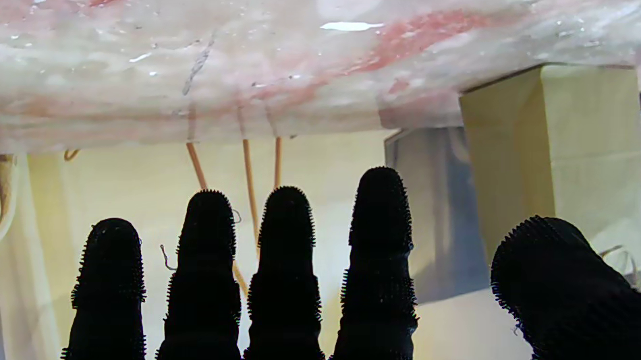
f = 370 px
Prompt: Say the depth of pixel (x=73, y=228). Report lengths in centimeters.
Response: ~47.9 cm

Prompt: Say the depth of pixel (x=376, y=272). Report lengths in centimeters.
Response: ~9.9 cm

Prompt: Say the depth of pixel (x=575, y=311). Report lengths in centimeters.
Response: ~7.1 cm

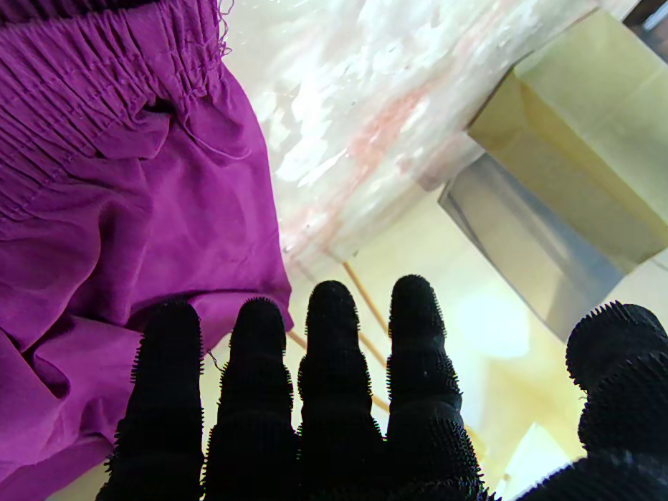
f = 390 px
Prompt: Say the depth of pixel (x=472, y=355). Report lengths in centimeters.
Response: ~70.5 cm

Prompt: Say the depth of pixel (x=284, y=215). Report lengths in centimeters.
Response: ~29.7 cm

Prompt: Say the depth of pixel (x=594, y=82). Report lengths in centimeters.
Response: ~44.2 cm

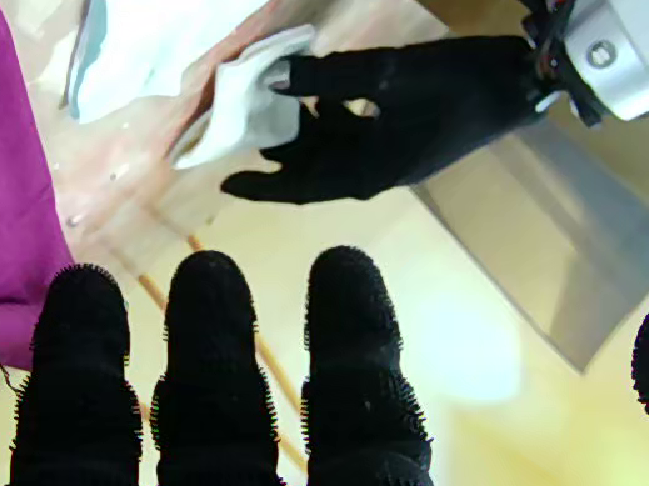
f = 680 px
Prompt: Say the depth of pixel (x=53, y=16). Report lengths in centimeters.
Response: ~17.4 cm

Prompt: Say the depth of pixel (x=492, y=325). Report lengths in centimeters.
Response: ~78.4 cm

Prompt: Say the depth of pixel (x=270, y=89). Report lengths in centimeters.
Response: ~36.3 cm

